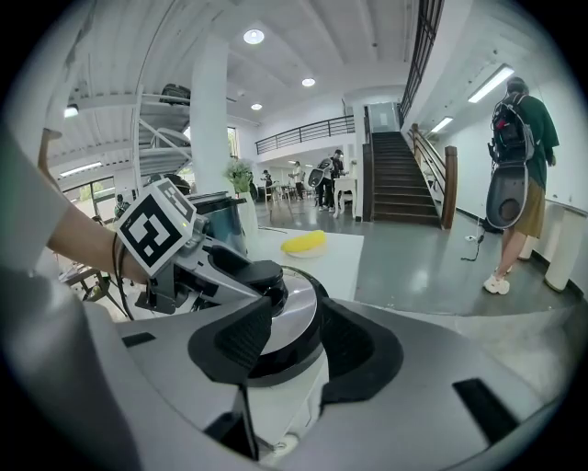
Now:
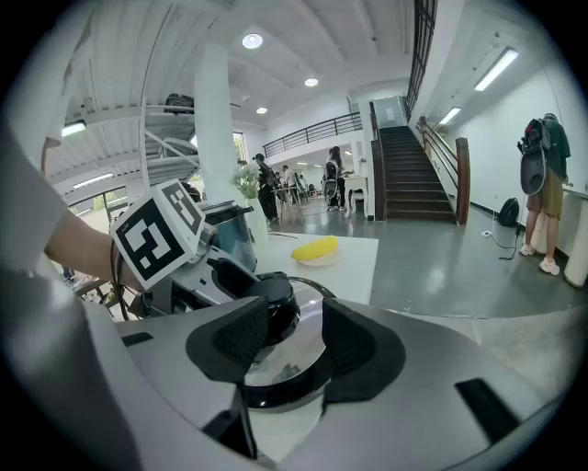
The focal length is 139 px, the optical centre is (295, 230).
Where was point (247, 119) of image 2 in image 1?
[241, 114]
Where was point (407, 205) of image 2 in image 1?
[394, 208]
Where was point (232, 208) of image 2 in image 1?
[226, 198]
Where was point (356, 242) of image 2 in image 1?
[342, 238]
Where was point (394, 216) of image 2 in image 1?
[381, 218]
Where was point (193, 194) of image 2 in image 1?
[183, 187]
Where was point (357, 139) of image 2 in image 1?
[350, 141]
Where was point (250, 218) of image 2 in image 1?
[242, 211]
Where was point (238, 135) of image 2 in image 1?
[231, 130]
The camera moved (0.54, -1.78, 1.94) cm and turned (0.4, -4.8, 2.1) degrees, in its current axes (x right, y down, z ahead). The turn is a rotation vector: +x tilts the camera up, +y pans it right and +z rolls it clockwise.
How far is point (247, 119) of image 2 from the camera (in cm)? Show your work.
In image 1: (241, 114)
Lens distortion: too large to triangulate
Estimated depth ~ 598.9 cm
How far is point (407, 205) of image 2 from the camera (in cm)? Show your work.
In image 1: (394, 208)
Lens distortion: too large to triangulate
Estimated depth ~ 203.1 cm
